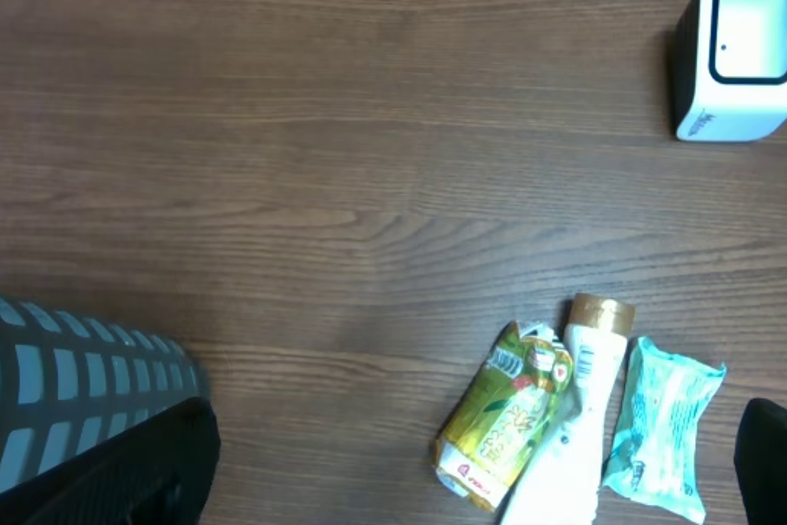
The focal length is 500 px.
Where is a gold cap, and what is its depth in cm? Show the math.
Pixel: (604, 313)
Edge pixels: (573, 306), (632, 321)
Size in pixels = √((632 - 573)² + (321 - 306)²) = 61 px
True size ≈ 4.6 cm
Depth = focal length · true size / size in pixels = 500 · 4.6 / 61 = 37.7 cm
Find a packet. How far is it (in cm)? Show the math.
Pixel: (491, 434)
Edge pixels: (456, 492), (553, 333)
Size in pixels = √((553 - 456)² + (492 - 333)²) = 186 px
True size ≈ 13.6 cm
Depth = focal length · true size / size in pixels = 500 · 13.6 / 186 = 36.6 cm
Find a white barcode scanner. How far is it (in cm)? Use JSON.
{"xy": [738, 41], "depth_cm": 40.2}
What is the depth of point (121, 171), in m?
0.444
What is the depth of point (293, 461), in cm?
39.5
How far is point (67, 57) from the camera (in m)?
0.468
